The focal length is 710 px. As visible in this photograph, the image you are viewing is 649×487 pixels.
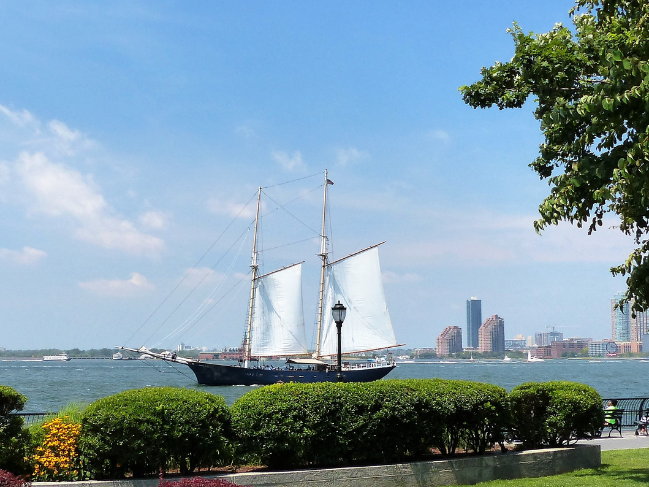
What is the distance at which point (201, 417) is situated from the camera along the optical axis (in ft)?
38.7

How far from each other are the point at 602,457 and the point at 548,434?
7.84 feet

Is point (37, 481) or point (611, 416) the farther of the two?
point (611, 416)

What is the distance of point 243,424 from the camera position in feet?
40.2

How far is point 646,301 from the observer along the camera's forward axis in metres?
7.21

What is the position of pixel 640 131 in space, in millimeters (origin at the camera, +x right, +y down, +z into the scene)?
(2958, -1047, 6807)

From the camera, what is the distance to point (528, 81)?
13.4 meters

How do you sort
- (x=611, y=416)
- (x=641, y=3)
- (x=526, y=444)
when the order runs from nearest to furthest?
(x=641, y=3)
(x=526, y=444)
(x=611, y=416)

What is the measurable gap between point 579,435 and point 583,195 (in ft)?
23.5

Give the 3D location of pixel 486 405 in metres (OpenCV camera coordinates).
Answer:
(3.10, 3.10, 13.71)

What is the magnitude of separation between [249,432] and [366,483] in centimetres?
221

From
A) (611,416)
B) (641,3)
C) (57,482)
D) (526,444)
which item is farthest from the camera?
(611,416)

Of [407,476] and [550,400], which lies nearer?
[407,476]

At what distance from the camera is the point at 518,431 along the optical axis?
14696 mm

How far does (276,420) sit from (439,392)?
3148mm

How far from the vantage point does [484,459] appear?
13297 millimetres

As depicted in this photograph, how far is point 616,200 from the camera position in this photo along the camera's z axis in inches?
408

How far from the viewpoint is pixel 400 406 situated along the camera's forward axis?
1281 centimetres

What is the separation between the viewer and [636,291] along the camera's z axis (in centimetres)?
722

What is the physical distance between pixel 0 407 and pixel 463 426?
27.4 ft

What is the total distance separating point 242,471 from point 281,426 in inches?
43.0

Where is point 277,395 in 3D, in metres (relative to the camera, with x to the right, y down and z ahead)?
(-0.83, 2.69, 12.51)

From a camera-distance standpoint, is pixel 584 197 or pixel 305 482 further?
pixel 305 482
